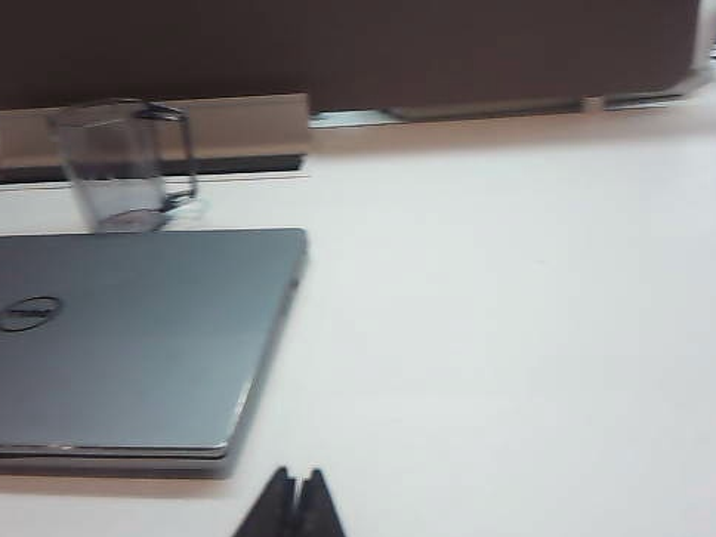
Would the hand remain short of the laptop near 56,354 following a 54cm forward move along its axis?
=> no
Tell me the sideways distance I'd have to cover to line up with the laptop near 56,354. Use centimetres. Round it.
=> 17 to the left
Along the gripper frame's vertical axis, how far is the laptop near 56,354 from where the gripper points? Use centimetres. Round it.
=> 18 down
